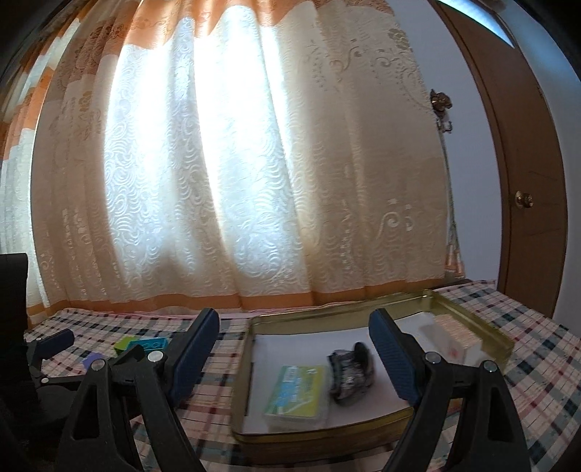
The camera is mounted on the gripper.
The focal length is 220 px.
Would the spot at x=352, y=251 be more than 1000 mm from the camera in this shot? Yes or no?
No
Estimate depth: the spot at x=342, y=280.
Approx. 41.9 cm
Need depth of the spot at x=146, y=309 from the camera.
Approx. 42.1 cm
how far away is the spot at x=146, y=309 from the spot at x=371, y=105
Approx. 63.8 cm
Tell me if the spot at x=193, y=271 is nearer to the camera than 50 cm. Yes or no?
Yes
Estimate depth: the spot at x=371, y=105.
Approx. 33.4 cm
